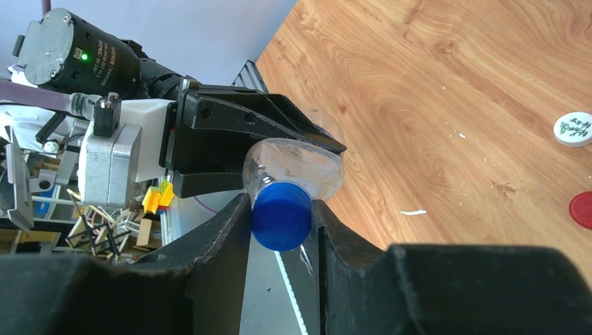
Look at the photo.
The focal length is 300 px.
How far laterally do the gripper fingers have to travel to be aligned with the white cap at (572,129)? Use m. 0.254 m right
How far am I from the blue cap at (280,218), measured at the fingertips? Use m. 0.018 m
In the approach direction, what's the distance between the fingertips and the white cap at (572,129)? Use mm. 113 mm
